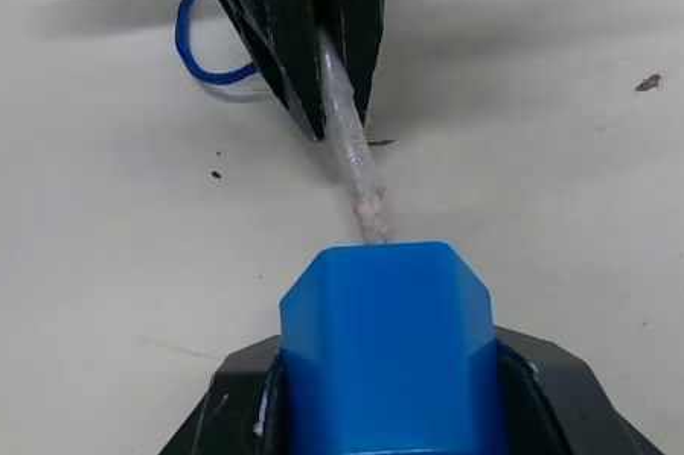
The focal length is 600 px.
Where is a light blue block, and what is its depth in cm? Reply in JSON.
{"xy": [389, 332], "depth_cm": 7.5}
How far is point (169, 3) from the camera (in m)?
0.152
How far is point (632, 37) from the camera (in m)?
0.139
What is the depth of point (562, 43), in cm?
13.8
